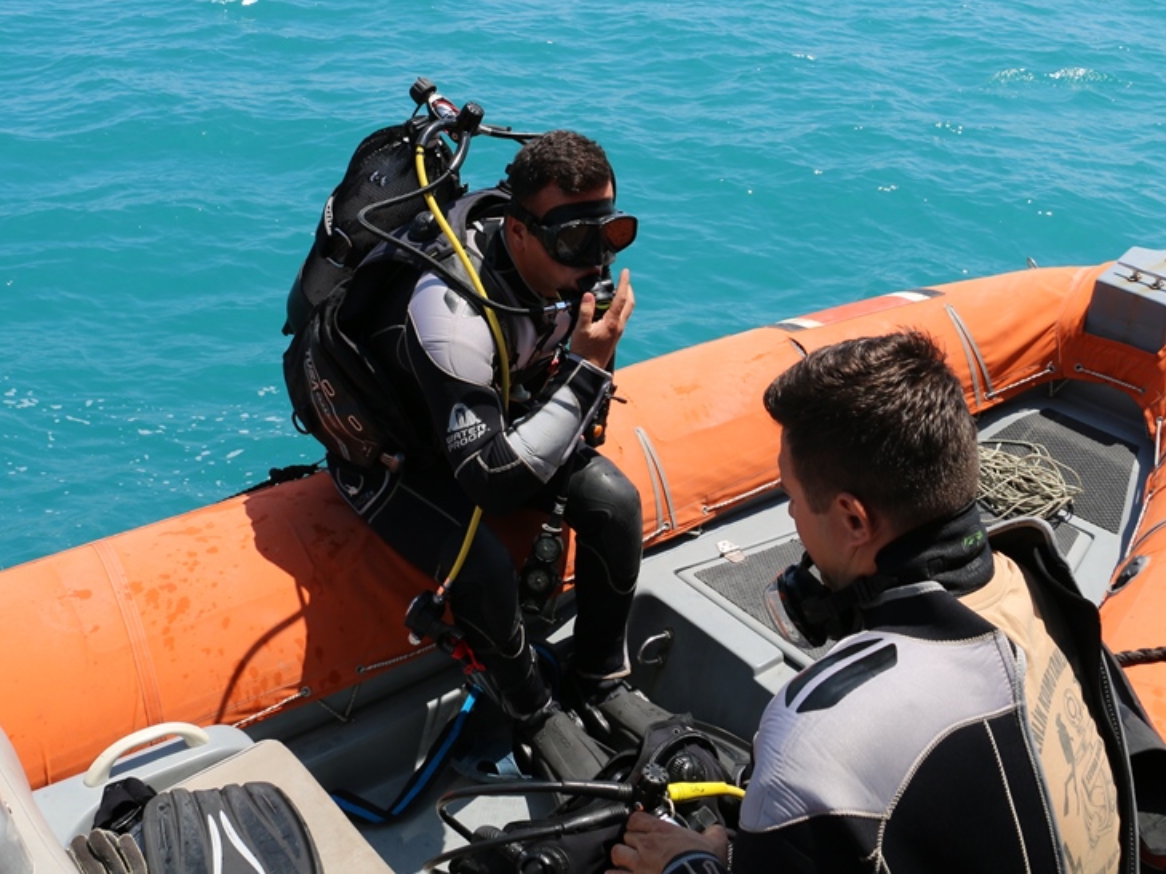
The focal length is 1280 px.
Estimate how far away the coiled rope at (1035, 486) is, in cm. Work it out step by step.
Endpoints: (978, 490), (1082, 491)
Real span ≈ 32.2 cm
Apparent span = √((1082 − 978)² + (491 − 490)²) = 104 px
Distance from the camera = focal length × real span / apparent span = 1280 × 32.2 / 104 = 396.3 cm
